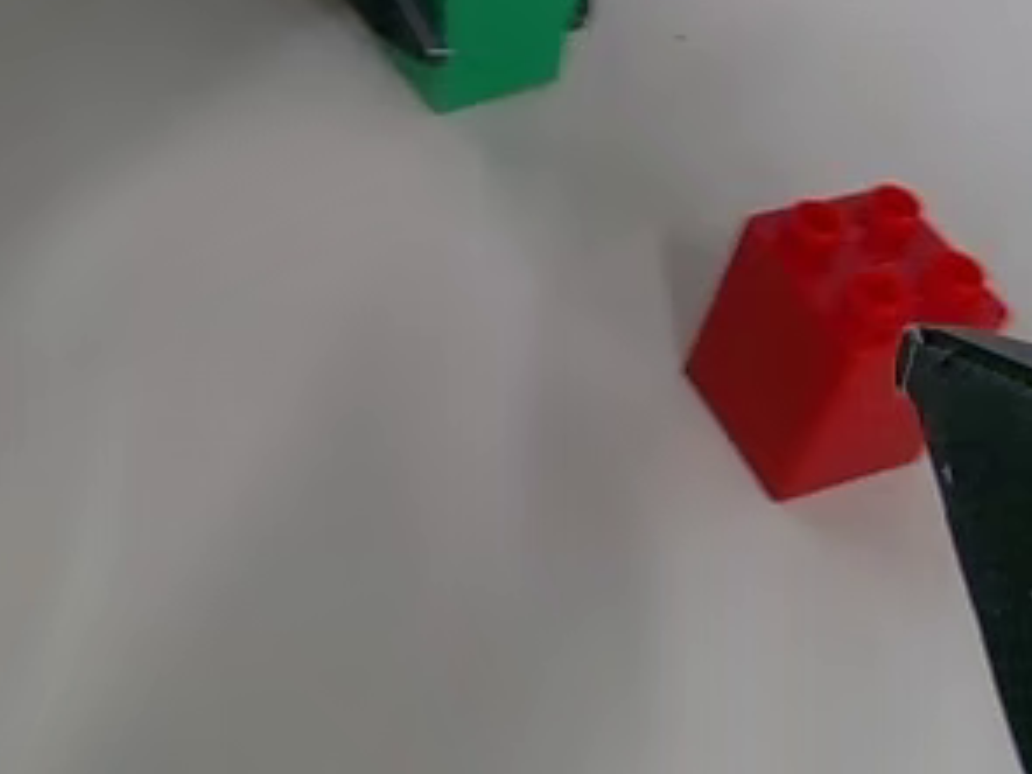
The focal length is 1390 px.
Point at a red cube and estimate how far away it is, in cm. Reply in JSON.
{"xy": [823, 288], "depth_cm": 21.1}
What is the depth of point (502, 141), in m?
0.280
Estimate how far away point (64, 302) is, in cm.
23.8
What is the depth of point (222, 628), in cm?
19.7
